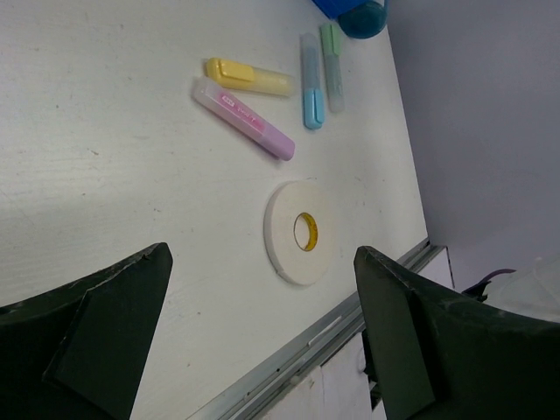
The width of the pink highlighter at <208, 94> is 2.1 cm.
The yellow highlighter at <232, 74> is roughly 2.1 cm across.
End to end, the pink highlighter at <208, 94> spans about 11.6 cm.
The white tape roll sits 36.9 cm from the camera.
